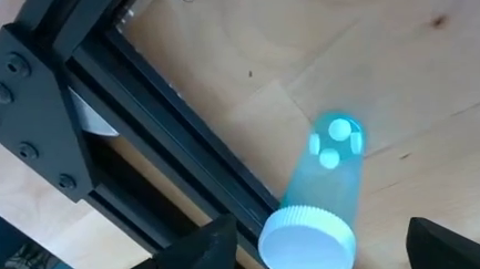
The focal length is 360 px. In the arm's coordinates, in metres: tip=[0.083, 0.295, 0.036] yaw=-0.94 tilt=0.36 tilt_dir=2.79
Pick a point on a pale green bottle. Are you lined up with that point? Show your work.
Pale green bottle: pixel (316, 206)
Going straight down, the gripper lands at: (324, 234)
Offset right in the image ~ 0.000 m
Offset up in the image ~ 0.016 m
Image right, in the arm's axes = (cos(yaw), sin(yaw)) = (cos(-0.94), sin(-0.94)) = (0.590, -0.808)
Image up, in the arm's axes = (-sin(yaw), cos(yaw)) = (0.808, 0.590)
Move = offset right * image right + offset up * image up = 0.000 * (0.590, -0.808) + 0.016 * (0.808, 0.590) = (0.013, 0.009) m
Target = tip + move = (0.083, 0.295) + (0.013, 0.009) = (0.096, 0.304) m
Length of the move = sqrt(0.013**2 + 0.009**2) = 0.016 m
Lined up (within 0.02 m)? 0.016 < 0.02, so yes
